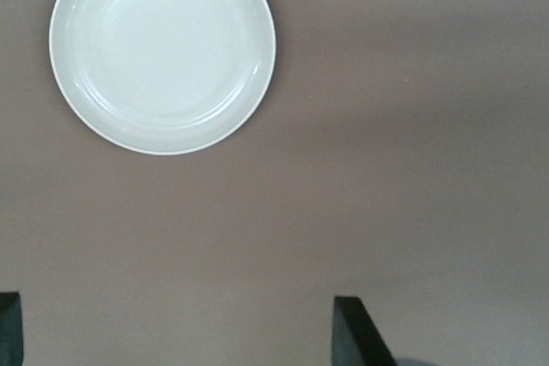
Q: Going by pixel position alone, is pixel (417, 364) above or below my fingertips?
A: In the camera image, pixel (417, 364) is below the fingertips.
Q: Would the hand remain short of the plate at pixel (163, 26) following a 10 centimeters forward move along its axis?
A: Yes.
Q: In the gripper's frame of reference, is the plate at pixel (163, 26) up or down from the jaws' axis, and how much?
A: The gripper should go 0.102 meters up.
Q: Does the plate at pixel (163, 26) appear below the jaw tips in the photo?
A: No.
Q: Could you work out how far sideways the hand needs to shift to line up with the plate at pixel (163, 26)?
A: Best guess: 0.034 meters to the left.
